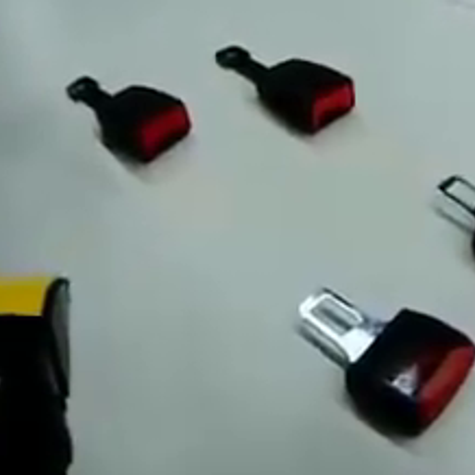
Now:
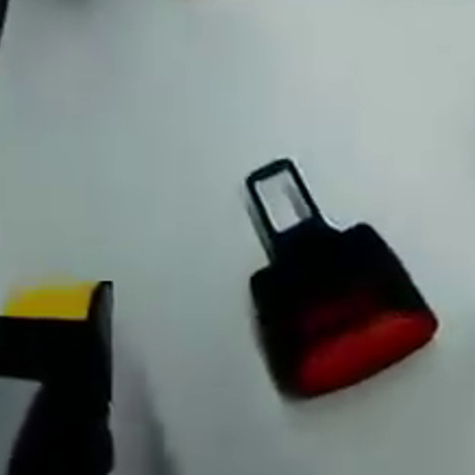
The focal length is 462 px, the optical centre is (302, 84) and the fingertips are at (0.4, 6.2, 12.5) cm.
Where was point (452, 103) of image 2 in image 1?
[408, 220]
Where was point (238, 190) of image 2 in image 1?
[289, 319]
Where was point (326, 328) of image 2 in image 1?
[420, 374]
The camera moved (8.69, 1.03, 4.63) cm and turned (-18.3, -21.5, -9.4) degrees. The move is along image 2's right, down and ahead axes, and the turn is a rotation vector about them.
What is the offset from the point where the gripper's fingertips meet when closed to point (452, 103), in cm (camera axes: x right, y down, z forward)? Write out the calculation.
In image 1: (408, 220)
Lens distortion: small
Corrected for the turn = (408, 220) rotated by (18.3, 21.5, 9.4) degrees = (591, 110)
Disparity in x = 591 - 452 = 139 px
Pixels from centre = 591 - 302 = 289 px
Depth = (focal length * move right - pixels from centre * move ahead) / disparity = (462 * 8.69 - 289 * 4.63) / 139 = (4014.78 - 1338.07) / 139 = 2676.71 / 139 = 19.3 cm
Right of the camera ≈ 6.5 cm
Down from the camera ≈ 0.8 cm
Offset = (right, down, depth) - fingertips = (6.5, 0.8, 19.3) - (0.4, 6.2, 12.5) = (6.1, -5.4, 6.8) cm
Between the fingers? no
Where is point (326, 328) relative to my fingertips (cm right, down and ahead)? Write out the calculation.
In image 1: (420, 374)
Lens distortion: noticeable, but triangulation still works here
Corrected for the turn = (420, 374) rotated by (18.3, 21.5, 9.4) degrees = (558, 253)
Disparity in x = 558 - 326 = 232 px
Pixels from centre = 558 - 302 = 256 px
Depth = (focal length * move right - pixels from centre * move ahead) / disparity = (462 * 8.69 - 256 * 4.63) / 232 = (4014.78 - 1185.28) / 232 = 2829.5 / 232 = 12.2 cm
Right of the camera ≈ 0.7 cm
Down from the camera ≈ 7.2 cm
Offset = (right, down, depth) - fingertips = (0.7, 7.2, 12.2) - (0.4, 6.2, 12.5) = (0.3, 1.0, -0.3) cm
Between the fingers? yes
